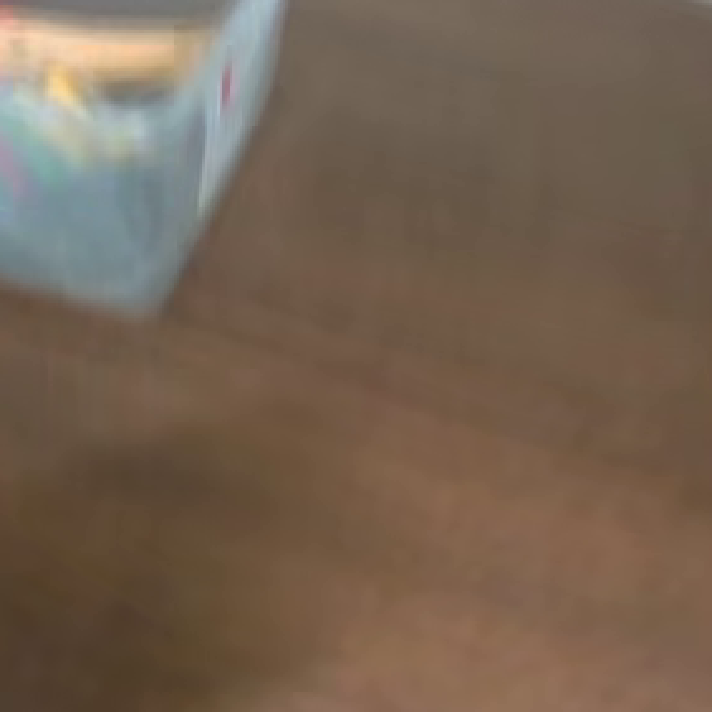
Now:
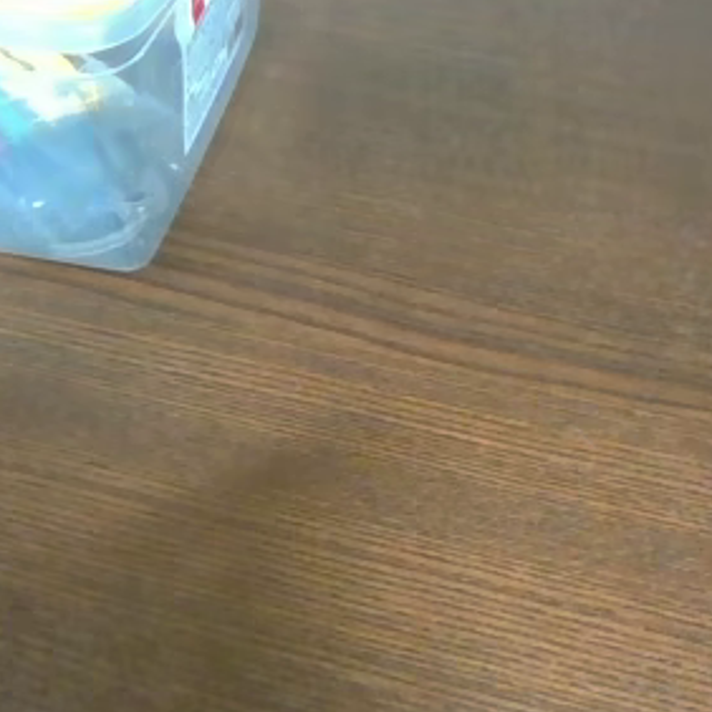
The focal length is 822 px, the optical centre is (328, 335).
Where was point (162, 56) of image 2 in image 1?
[191, 132]
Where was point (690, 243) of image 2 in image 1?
[643, 331]
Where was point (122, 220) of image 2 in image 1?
[135, 270]
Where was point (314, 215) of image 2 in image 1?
[306, 274]
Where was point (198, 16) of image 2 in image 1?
[222, 94]
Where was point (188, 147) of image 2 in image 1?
[201, 206]
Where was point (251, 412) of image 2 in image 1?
[236, 454]
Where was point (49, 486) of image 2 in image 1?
[47, 506]
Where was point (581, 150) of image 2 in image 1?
[554, 235]
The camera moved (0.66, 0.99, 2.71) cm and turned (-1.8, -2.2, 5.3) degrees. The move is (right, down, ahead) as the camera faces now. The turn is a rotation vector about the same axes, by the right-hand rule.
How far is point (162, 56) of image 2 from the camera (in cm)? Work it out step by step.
In image 1: (191, 132)
Lens distortion: small
Without the rotation = (191, 132) rotated by (1.8, 2.2, -5.3) degrees = (203, 118)
Parallax in y = 118 - 56 = 62 px
Pixels from centre = 118 - 335 = -217 px
Depth = (focal length * move down - pixels from centre * move ahead) / parallax = (822 * 0.99 - (-217) * 2.71) / 62 = (813.78 - (-588.07)) / 62 = 1401.85 / 62 = 22.6 cm
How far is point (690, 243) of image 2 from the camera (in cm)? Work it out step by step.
In image 1: (643, 331)
Lens distortion: small
Without the rotation = (643, 331) rotated by (1.8, 2.2, -5.3) degrees = (677, 274)
Parallax in y = 274 - 243 = 31 px
Pixels from centre = 274 - 335 = -61 px
Depth = (focal length * move down - pixels from centre * move ahead) / parallax = (822 * 0.99 - (-61) * 2.71) / 31 = (813.78 - (-165.31)) / 31 = 979.09 / 31 = 31.6 cm
